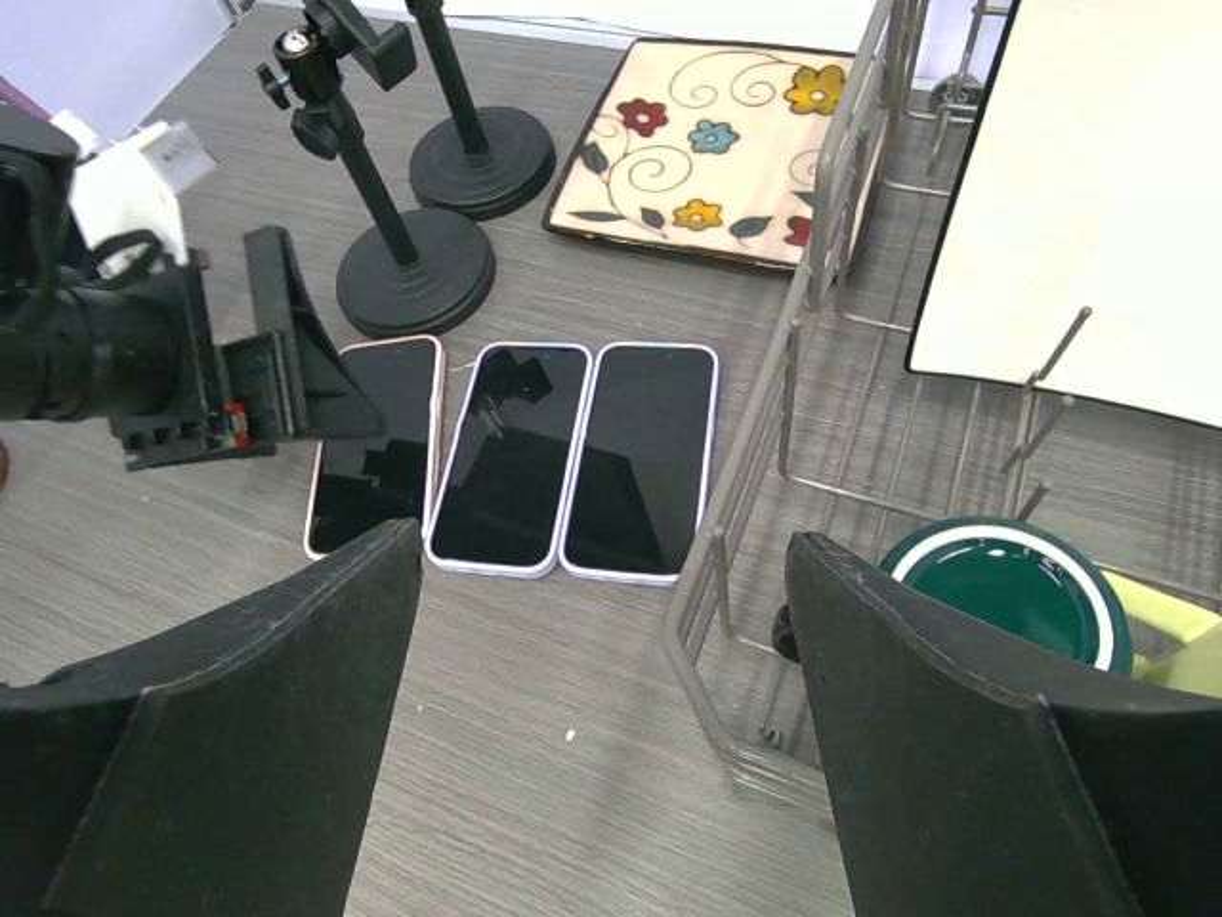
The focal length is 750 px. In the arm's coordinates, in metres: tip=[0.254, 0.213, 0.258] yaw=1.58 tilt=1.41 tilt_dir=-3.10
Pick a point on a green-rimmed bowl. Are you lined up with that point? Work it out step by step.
Green-rimmed bowl: at (993, 575)
Going straight down, the gripper lands at: (688, 753)
Error right in the image: about 0.113 m
Error up in the image: about 0.035 m
Image right, in the arm's axes = (cos(yaw), sin(yaw)) = (cos(1.58), sin(1.58)) = (-0.009, 1.000)
Image up, in the arm's axes = (-sin(yaw), cos(yaw)) = (-1.000, -0.009)
Move = error right * image right + error up * image up = 0.113 * (-0.009, 1.000) + 0.035 * (-1.000, -0.009) = (-0.036, 0.113) m
Target = tip + move = (0.254, 0.213) + (-0.036, 0.113) = (0.218, 0.326) m
Length of the move = sqrt((-0.036)^2 + 0.113^2) = 0.119 m
Lined up (within 0.02 m)? 0.119 >= 0.02, so no
